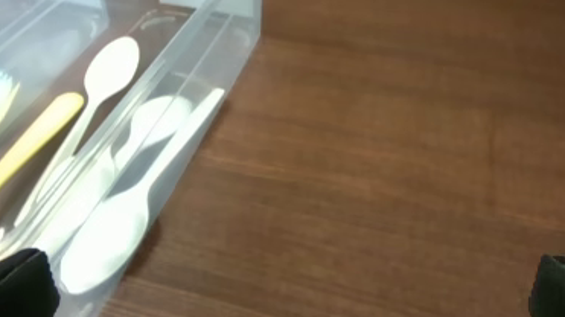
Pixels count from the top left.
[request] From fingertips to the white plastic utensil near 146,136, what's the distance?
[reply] Approximately 24.0 centimetres.
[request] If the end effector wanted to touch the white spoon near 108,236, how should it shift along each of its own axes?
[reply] Left 9.9 centimetres, then down 10.7 centimetres, then forward 13.5 centimetres.
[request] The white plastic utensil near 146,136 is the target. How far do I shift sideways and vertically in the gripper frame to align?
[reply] Left 9.5 centimetres, then down 8.4 centimetres.
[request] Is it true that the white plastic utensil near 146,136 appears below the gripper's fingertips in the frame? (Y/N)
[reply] N.
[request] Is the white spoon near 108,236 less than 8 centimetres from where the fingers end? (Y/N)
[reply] N
